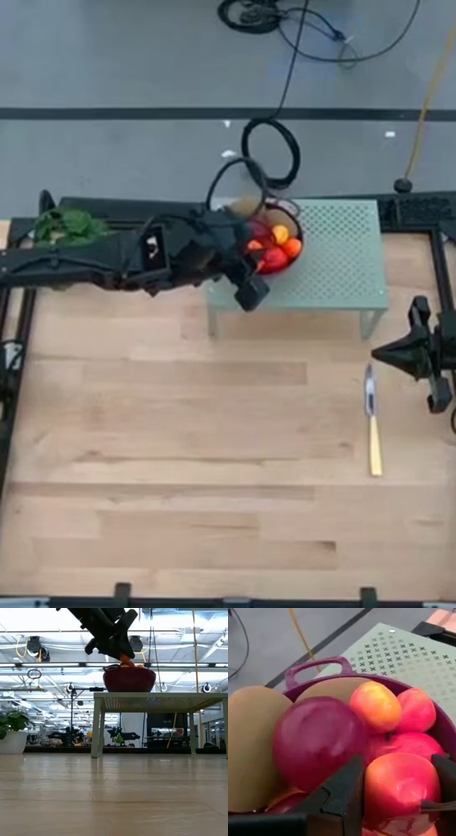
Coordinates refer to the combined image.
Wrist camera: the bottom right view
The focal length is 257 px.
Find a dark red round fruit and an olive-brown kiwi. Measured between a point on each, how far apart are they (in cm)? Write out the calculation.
Dark red round fruit: at (318, 740), depth ≈ 10.8 cm
Olive-brown kiwi: at (238, 751), depth ≈ 12.1 cm
Gap across the image ≈ 4.1 cm
Depth gap = 12.1 - 10.8 = 1.3 cm
Distance = sqrt(gap across the image^2 + depth gap^2) = sqrt(4.1^2 + 1.3^2) = 4.3 cm
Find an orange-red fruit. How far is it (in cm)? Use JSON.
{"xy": [399, 792], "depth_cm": 8.3}
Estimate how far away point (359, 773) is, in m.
0.09
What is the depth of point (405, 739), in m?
0.15
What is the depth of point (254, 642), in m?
2.13
